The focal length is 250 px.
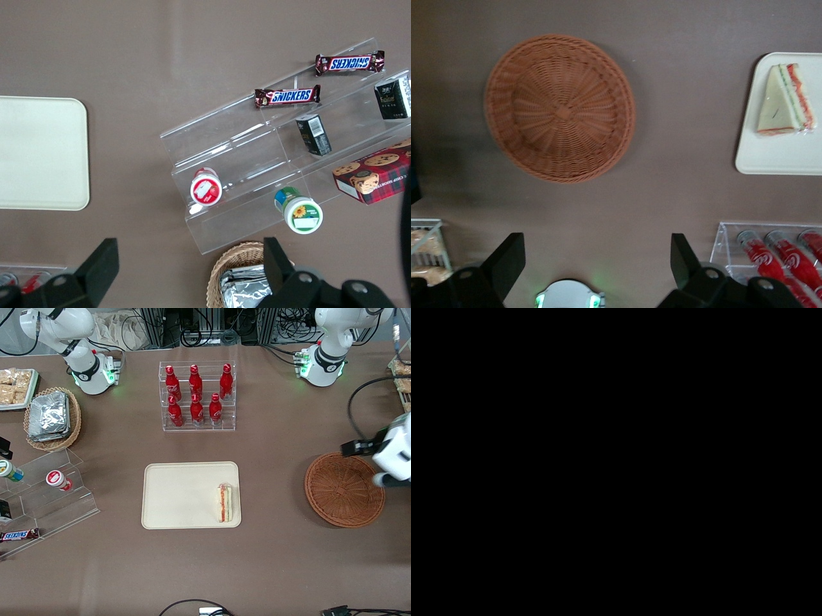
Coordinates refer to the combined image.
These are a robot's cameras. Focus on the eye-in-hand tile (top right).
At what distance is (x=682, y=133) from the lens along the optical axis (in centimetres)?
55.6

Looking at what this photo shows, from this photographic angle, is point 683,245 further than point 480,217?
No

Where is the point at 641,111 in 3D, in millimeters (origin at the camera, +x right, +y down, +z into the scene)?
(49, -99, 537)

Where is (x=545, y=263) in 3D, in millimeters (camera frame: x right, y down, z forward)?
(-206, 301, 703)

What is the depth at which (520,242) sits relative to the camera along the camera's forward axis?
144 mm

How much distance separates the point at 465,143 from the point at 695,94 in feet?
1.711

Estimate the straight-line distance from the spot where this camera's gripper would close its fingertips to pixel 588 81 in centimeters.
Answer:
39.9

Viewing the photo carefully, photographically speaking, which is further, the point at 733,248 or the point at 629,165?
the point at 733,248

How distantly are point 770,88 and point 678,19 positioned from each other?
234mm

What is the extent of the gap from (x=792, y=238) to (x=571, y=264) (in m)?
0.606

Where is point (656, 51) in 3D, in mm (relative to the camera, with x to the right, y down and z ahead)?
(76, -209, 491)

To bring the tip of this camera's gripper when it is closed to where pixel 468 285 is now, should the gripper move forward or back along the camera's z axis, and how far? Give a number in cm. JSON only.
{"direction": "back", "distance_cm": 6.5}

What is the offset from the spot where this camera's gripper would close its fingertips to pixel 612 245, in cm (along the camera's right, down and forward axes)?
(-0.2, 18.6, 51.3)

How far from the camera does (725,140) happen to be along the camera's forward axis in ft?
1.844

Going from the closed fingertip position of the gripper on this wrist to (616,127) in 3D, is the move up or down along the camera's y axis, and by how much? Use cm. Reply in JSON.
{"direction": "up", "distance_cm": 11.6}

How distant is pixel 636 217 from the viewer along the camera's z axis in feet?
2.106

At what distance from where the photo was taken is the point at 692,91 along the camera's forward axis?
0.521 m

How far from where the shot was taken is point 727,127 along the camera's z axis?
1.807ft

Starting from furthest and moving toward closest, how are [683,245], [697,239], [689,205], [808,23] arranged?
[697,239]
[689,205]
[808,23]
[683,245]

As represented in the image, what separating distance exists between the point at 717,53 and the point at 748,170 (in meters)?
0.279

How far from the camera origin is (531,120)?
536mm

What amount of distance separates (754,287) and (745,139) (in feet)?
1.723

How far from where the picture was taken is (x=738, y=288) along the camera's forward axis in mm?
103

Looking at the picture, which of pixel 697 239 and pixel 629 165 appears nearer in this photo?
pixel 629 165

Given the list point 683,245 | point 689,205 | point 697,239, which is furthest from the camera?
point 697,239

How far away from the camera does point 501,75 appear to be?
0.471 metres

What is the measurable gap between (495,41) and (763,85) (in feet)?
1.807
